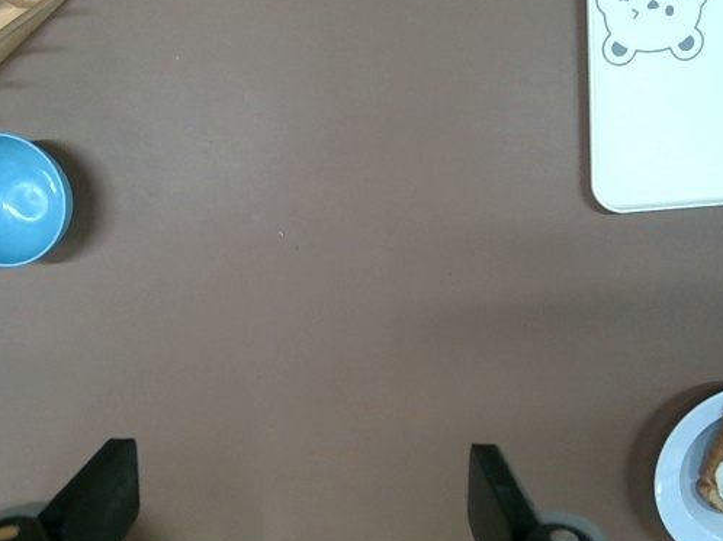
What's the distance between the round white plate at [684, 475] and the point at [116, 39] (inches)? A rough figure will do. Answer in JSON.
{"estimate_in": 31}
Any idea how far the point at [214, 86] is from the point at [118, 506] (inches)? A rough figure will do. Answer in JSON.
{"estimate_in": 21}
Please compute the straight-line distance between the point at [672, 412] and the point at [437, 540]. I need it in inches. A rough figure will do. Answer in JSON.
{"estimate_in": 12}
Compute the norm of the vector from the point at [131, 305] to the point at [233, 80]. I need it in inches. A rough figure will do. Answer in JSON.
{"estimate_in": 11}
How much further from the lens than the point at [118, 506] is the point at [214, 86] (inches)? A rough figure will do. Answer in JSON.
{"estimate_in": 18}
What is the distance between the camera and the point at [437, 540] (inches)? A rough figure will do. Answer in JSON.
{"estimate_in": 26}
From the camera, how far is the point at [131, 305] (inches)? A rough figure will do. Answer in JSON.
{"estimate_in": 25}
